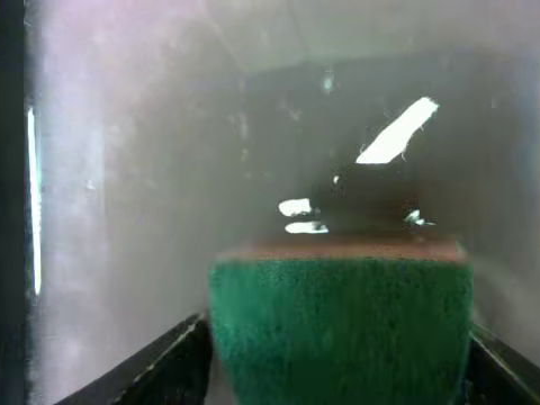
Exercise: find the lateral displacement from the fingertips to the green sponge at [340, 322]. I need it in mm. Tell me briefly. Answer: 3 mm right, more or less.
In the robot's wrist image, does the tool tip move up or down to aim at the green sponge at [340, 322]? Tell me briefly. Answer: Up from the camera's view.
